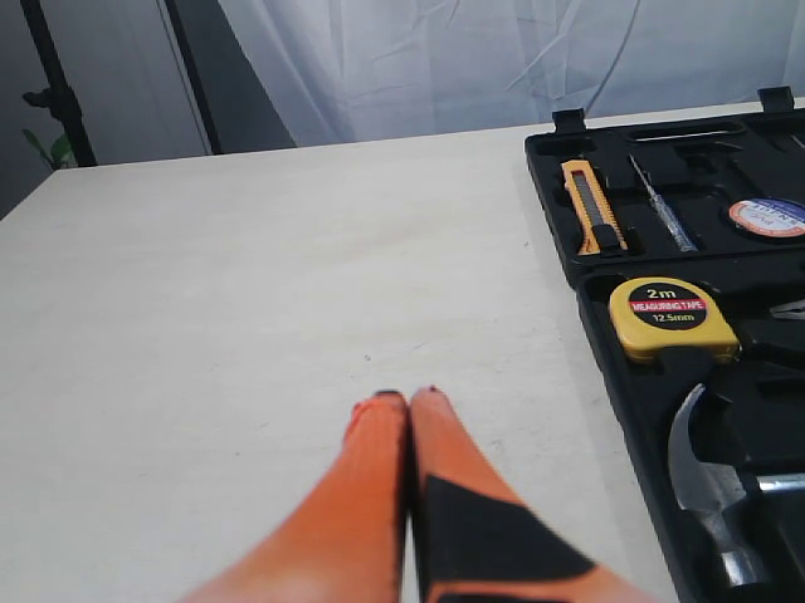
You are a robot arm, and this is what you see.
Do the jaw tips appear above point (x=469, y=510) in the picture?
Yep
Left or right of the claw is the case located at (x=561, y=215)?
Right
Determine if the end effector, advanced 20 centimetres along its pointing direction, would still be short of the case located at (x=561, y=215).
Yep
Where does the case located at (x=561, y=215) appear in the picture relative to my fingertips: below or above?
Above
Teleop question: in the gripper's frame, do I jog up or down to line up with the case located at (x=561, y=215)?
Down
